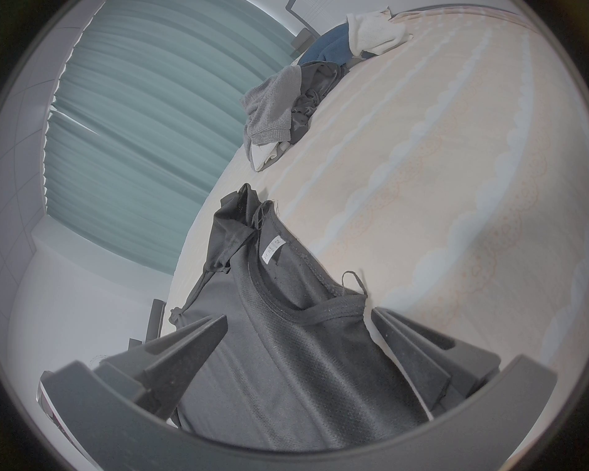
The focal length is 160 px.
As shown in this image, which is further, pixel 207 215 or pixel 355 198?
pixel 207 215

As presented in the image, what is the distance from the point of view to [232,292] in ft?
0.708

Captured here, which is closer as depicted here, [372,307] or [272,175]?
[372,307]

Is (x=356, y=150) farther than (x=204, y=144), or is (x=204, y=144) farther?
(x=204, y=144)

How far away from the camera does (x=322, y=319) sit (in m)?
0.100

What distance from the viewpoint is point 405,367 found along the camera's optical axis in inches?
2.04

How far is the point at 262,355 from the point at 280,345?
39 mm

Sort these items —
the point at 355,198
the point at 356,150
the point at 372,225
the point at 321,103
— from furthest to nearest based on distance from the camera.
the point at 321,103, the point at 356,150, the point at 355,198, the point at 372,225

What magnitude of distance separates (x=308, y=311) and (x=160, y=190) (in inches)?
76.25

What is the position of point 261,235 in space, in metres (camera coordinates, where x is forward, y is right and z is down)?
(0.208, -0.043, 0.000)

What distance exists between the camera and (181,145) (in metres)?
1.138

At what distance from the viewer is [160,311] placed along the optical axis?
1.705 m

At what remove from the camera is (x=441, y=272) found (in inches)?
2.58

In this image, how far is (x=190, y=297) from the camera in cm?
37.3

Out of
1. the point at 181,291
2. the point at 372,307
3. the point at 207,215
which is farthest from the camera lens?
the point at 207,215

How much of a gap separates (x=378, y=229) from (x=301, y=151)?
0.199m

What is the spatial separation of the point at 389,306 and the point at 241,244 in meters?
0.188

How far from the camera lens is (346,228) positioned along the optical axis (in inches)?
4.94

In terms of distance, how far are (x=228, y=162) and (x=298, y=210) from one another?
1510 millimetres

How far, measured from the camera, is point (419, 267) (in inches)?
2.97

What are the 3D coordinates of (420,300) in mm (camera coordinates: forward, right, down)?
(68, 67, 35)

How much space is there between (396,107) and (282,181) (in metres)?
0.186

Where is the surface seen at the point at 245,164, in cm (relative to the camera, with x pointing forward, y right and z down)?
(54.4, -18.0, -26.0)
